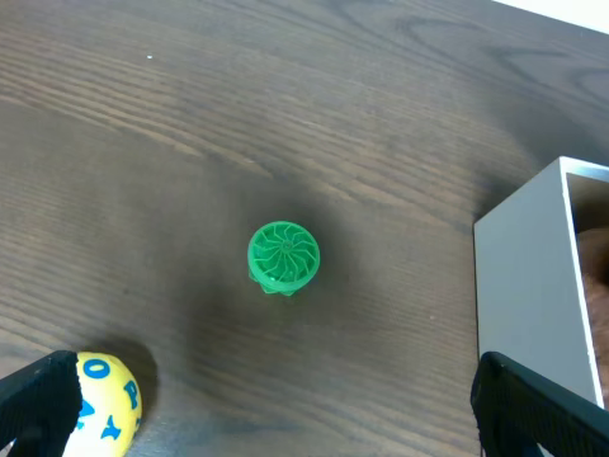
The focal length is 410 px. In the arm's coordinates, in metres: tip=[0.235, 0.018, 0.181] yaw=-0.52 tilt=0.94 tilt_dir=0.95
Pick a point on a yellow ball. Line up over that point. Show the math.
Yellow ball: pixel (108, 424)
Spot straight below the gripper: (225, 417)
Gap right in the image ≈ -0.061 m
Gap up in the image ≈ -0.007 m
Image right, in the arm's axes = (cos(yaw), sin(yaw)) = (cos(-0.52), sin(-0.52)) = (0.868, -0.497)
Image up, in the arm's axes = (-sin(yaw), cos(yaw)) = (0.497, 0.868)
Move = gap right · image right + gap up · image up = -0.061 · (0.868, -0.497) + (-0.007) · (0.497, 0.868) = (-0.056, 0.024) m
Goal = tip + move = (0.235, 0.018) + (-0.056, 0.024) = (0.179, 0.042) m
Length of the move = √((-0.056)² + 0.024²) = 0.061 m
Lined up to begin with (within 0.02 m)? 0.061 ≥ 0.02, so no
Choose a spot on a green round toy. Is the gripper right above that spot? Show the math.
Green round toy: pixel (283, 246)
Spot straight below the gripper: (225, 417)
Gap right in the image ≈ 0.033 m
Gap up in the image ≈ 0.111 m
Image right, in the arm's axes = (cos(yaw), sin(yaw)) = (cos(-0.52), sin(-0.52)) = (0.868, -0.497)
Image up, in the arm's axes = (-sin(yaw), cos(yaw)) = (0.497, 0.868)
Move = gap right · image right + gap up · image up = 0.033 · (0.868, -0.497) + 0.111 · (0.497, 0.868) = (0.084, 0.080) m
Goal = tip + move = (0.235, 0.018) + (0.084, 0.080) = (0.319, 0.098) m
Length of the move = √(0.084² + 0.080²) = 0.116 m
Lined up (within 0.02 m)? 0.116 ≥ 0.02, so no
